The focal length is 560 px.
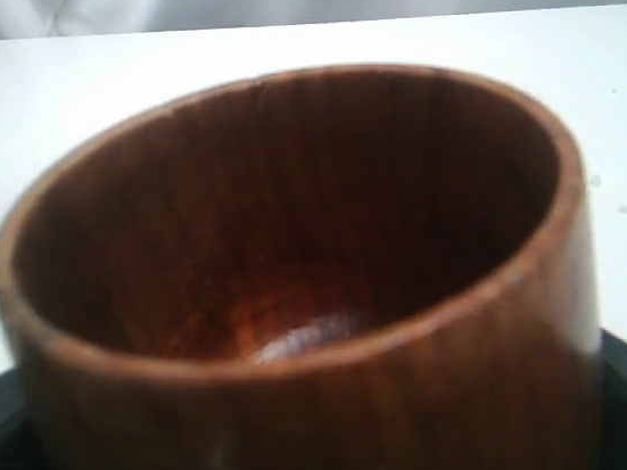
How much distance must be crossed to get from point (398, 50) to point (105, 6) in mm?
579

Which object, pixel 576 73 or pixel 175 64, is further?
pixel 175 64

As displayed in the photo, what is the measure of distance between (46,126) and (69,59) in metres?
0.132

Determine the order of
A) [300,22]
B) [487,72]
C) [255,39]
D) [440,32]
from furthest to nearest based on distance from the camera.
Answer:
[300,22]
[255,39]
[440,32]
[487,72]

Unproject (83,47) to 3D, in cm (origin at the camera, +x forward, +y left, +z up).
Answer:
(44.9, 18.4, 15.1)

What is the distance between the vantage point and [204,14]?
2.270 feet

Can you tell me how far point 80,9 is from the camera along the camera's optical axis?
771 millimetres

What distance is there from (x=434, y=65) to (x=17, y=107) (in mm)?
260

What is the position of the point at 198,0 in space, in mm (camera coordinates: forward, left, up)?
(683, 141, 289)

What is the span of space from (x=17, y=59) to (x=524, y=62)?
394 millimetres

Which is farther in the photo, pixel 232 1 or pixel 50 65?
pixel 232 1

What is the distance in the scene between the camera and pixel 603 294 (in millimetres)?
148

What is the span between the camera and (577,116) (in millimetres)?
221

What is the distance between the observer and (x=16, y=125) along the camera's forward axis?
332 millimetres

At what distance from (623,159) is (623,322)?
77 millimetres

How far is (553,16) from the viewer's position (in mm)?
314

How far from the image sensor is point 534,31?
0.302 m

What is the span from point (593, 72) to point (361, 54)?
12.7 centimetres

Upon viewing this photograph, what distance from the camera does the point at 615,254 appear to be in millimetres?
158

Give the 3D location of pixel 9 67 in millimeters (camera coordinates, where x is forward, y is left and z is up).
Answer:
(441, 238, 131)

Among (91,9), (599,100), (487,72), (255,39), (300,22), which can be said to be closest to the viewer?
(599,100)

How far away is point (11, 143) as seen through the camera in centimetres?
31.1

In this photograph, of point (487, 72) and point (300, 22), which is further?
point (300, 22)
